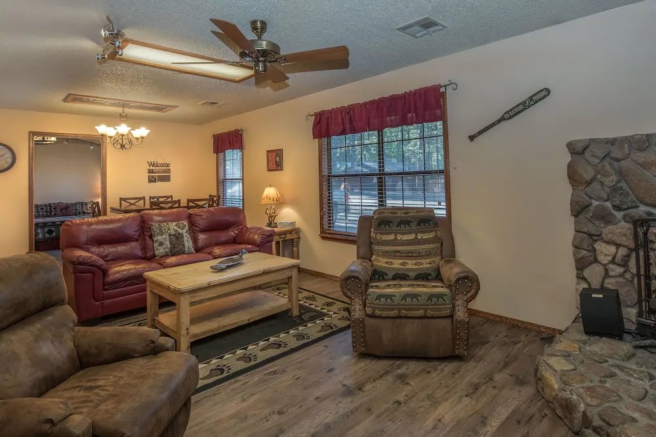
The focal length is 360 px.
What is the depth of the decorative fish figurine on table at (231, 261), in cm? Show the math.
Endpoints: (211, 269), (247, 251)
True size ≈ 37.1 cm
Size in pixels = √((247 - 211)² + (269 - 251)²) = 40 px
Depth = focal length × true size / size in pixels = 360 × 37.1 / 40 = 333.9 cm
